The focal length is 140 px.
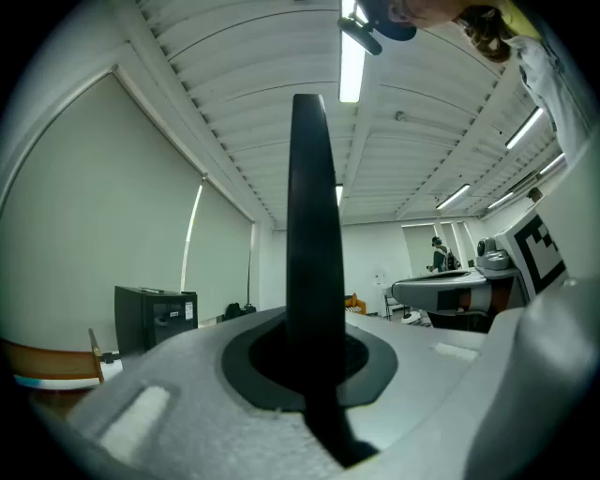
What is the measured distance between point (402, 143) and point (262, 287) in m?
3.729

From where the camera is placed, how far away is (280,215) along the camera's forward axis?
3.820 m

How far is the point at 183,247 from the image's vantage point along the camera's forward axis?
1348mm

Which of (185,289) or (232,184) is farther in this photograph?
(232,184)

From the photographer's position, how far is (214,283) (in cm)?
181.3

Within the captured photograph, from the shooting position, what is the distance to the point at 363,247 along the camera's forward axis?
12.835ft

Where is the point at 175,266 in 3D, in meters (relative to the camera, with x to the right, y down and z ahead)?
(-1.353, 0.313, 1.213)

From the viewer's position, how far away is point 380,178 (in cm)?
244.2

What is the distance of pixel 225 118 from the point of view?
1.260m

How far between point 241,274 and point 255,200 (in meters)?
1.557

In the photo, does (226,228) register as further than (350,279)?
No

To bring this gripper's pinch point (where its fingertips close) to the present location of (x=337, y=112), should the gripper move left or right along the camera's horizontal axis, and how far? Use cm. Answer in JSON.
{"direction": "right", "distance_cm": 41.1}

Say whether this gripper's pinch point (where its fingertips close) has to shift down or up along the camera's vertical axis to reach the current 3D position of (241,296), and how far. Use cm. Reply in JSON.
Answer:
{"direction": "down", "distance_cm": 109.5}

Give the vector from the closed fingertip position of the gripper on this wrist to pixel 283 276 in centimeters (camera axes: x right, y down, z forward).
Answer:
(-51.3, 101.0, 370.9)

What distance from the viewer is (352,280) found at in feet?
11.954

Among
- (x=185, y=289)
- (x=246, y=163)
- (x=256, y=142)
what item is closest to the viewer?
(x=185, y=289)

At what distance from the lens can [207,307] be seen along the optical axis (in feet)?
5.244

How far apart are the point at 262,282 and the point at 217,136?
2.880 metres

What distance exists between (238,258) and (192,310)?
1.967 meters

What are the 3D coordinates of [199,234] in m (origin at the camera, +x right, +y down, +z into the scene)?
(-1.342, -0.037, 1.620)

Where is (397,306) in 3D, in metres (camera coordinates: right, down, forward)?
(2.661, 1.902, 3.272)

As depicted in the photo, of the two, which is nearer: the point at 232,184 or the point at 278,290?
the point at 232,184

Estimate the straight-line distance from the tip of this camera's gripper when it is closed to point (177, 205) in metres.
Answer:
1.886

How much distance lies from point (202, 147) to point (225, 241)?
4.747ft

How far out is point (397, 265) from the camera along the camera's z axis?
143.07 inches

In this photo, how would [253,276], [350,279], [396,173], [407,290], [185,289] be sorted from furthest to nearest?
1. [350,279]
2. [253,276]
3. [396,173]
4. [185,289]
5. [407,290]

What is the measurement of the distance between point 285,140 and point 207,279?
2.162 meters
